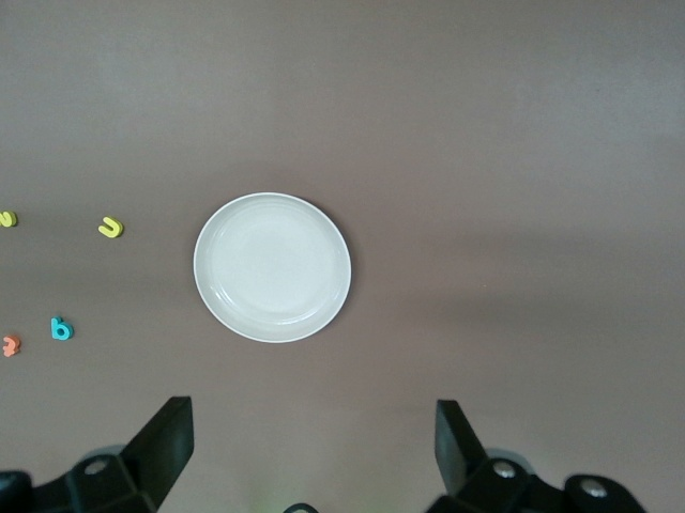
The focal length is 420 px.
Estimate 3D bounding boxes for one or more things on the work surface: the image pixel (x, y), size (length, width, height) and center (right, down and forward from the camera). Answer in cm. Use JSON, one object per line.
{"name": "white plate", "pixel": [269, 266], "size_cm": [19.5, 19.5, 1.9], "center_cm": [-8.9, 1.7, 53.8]}

